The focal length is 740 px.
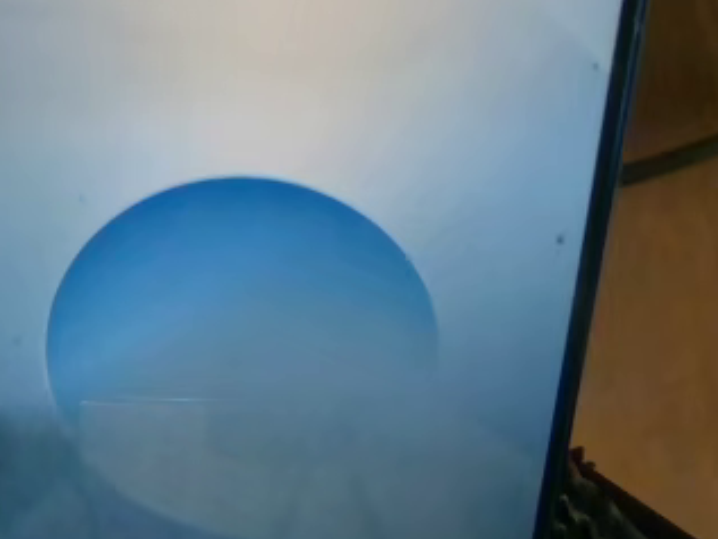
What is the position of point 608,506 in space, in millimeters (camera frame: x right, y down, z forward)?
(27, 26, 86)

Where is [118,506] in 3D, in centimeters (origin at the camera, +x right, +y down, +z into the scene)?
(-2.9, 2.8, 8.6)

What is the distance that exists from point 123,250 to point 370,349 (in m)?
0.029

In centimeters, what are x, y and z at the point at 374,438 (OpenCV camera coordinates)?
(0.2, 1.9, 8.6)

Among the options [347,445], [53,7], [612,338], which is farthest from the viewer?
[612,338]

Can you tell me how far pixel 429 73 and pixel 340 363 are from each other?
0.032 m

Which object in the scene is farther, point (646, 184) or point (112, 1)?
point (646, 184)

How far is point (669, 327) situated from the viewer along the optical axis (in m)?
0.240

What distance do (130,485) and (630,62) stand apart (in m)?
0.070

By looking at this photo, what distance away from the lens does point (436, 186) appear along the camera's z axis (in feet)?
0.247

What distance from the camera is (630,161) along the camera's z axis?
19.0 cm

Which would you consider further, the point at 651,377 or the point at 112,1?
the point at 651,377

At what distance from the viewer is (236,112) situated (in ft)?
0.232

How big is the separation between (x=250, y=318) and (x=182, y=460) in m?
0.020

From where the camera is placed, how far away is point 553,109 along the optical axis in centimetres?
7.3

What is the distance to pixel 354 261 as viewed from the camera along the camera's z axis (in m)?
0.078

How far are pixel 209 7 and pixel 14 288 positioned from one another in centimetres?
3.6

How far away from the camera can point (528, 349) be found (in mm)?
83

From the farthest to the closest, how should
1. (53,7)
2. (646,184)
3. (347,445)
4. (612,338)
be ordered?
(612,338) → (646,184) → (347,445) → (53,7)

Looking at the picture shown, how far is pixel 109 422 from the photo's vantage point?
0.268 ft

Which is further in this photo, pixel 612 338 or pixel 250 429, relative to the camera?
pixel 612 338

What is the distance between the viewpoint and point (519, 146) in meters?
0.074
